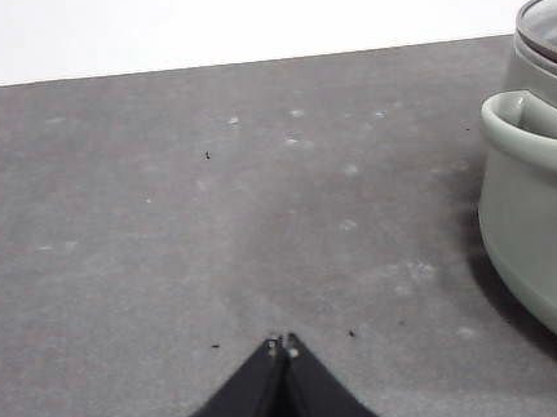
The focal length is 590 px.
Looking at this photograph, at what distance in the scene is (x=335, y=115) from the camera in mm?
578

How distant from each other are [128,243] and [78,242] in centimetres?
3.6

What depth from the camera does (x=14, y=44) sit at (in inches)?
28.23

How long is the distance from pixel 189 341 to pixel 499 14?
0.664 m

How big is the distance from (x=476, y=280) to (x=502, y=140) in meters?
0.134

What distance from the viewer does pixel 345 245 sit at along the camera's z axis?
379mm

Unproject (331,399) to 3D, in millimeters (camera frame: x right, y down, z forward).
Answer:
(9, 32, 96)

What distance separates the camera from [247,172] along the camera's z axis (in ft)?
1.579

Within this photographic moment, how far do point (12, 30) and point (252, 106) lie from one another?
0.319 m

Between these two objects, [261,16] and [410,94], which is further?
[261,16]

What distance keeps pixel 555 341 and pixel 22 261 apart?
0.323 meters

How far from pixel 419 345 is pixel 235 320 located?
0.325 ft

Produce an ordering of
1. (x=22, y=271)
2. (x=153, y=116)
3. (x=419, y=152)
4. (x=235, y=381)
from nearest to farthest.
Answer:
(x=235, y=381) < (x=22, y=271) < (x=419, y=152) < (x=153, y=116)

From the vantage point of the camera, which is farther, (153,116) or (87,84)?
(87,84)

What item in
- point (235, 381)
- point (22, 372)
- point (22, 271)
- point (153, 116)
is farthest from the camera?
point (153, 116)

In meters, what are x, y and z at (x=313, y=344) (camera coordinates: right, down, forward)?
(0.018, 0.071, 0.302)

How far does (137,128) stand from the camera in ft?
1.907

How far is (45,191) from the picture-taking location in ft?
1.554

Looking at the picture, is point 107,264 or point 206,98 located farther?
point 206,98

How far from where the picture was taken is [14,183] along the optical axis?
0.490m

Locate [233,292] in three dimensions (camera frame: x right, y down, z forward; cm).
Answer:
(-2.7, 5.0, 34.4)

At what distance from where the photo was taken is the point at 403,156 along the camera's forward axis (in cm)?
48.6

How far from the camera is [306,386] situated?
0.329 ft
